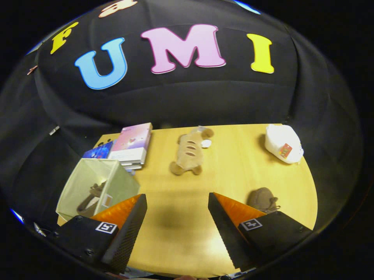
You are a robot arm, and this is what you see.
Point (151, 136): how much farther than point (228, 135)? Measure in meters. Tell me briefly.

Close to 0.090 meters.

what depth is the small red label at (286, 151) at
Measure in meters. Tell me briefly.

0.336 meters or so.

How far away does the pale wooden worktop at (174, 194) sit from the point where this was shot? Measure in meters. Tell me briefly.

0.394 meters from the camera.

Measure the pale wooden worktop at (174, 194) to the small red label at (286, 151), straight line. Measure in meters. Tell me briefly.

Looks like 0.421 meters.

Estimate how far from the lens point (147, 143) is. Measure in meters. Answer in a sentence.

It's 0.503 meters away.

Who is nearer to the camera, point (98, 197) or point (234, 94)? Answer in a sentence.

Point (98, 197) is closer.

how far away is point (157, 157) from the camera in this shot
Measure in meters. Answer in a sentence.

The camera is 0.549 meters from point (157, 157).

